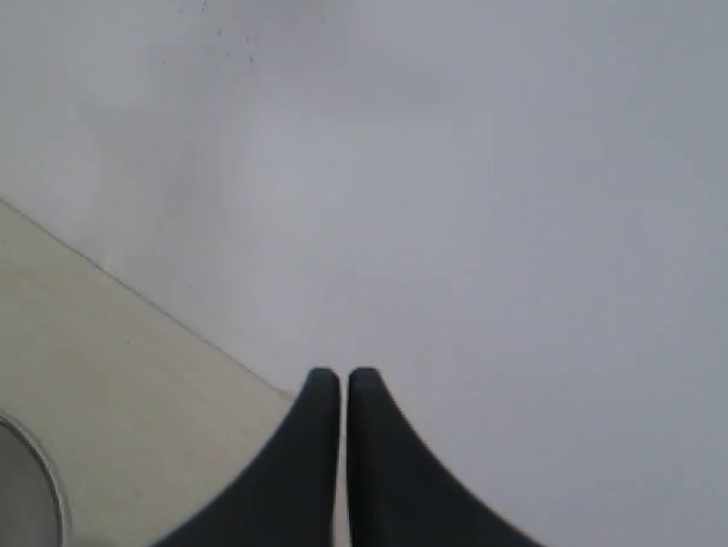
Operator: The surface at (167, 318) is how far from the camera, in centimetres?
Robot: 58.0 cm or so.
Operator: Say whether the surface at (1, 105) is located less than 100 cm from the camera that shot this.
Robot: yes
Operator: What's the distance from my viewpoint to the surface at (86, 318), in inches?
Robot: I'd estimate 21.3 in.
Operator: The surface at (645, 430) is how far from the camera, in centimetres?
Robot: Roughly 43.6 cm from the viewpoint.
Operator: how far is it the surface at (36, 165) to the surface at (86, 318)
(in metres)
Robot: They're about 0.164 m apart.
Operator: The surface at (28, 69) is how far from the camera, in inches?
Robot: Roughly 20.5 in from the viewpoint.
